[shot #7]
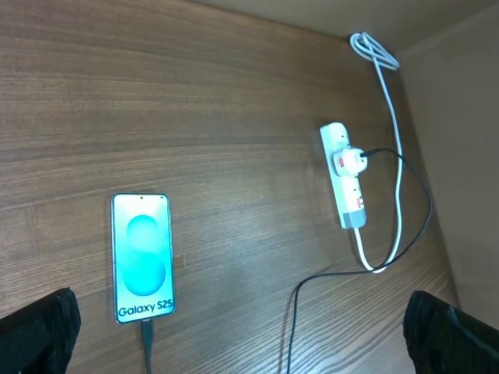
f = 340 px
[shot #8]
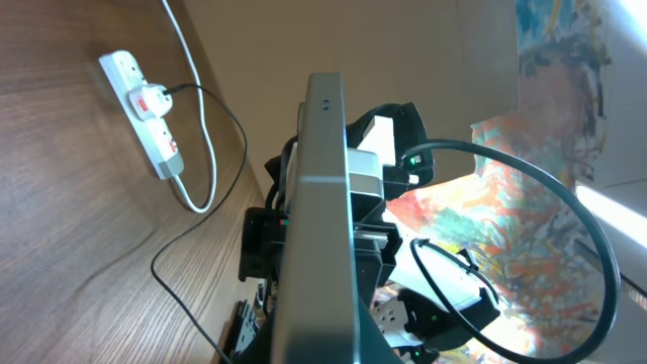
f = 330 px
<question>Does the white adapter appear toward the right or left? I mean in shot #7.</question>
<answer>right</answer>
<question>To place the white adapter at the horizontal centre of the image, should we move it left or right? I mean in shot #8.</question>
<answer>right</answer>
